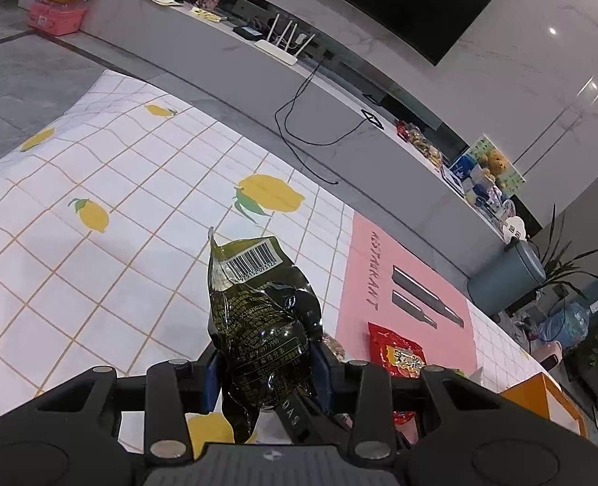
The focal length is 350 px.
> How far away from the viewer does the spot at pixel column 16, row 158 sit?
around 10.8 inches
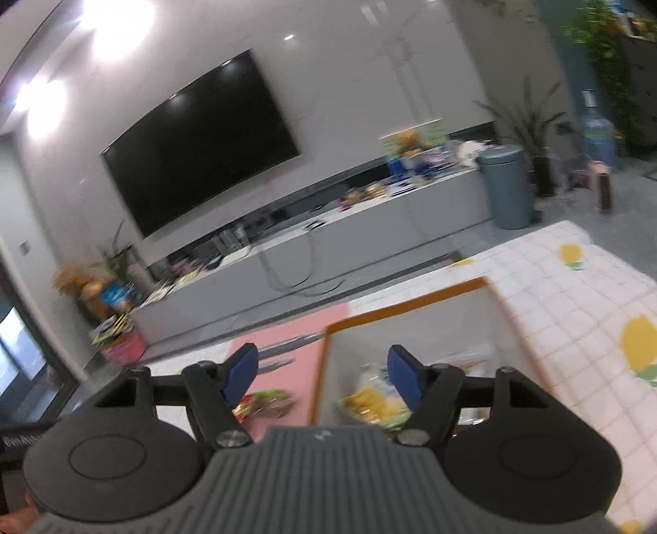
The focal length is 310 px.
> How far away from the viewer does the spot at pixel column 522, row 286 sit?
around 17.0 inches
